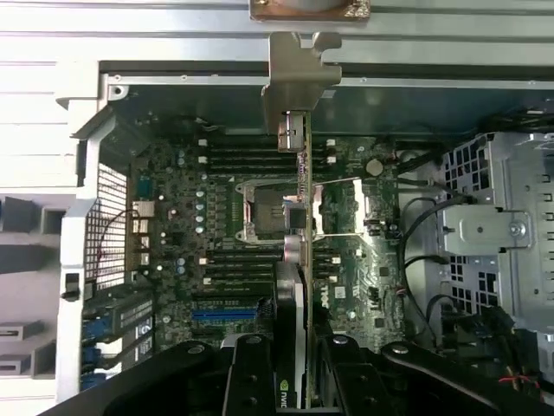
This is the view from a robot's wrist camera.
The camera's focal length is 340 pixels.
[INFO] proximity winner the spot at pixel 302,109 vs the spot at pixel 99,20: the spot at pixel 302,109
[INFO] the processor socket at 265,212 z distance from camera: 39.6 centimeters
[INFO] far object the spot at pixel 269,139 vs the spot at pixel 530,278: the spot at pixel 269,139
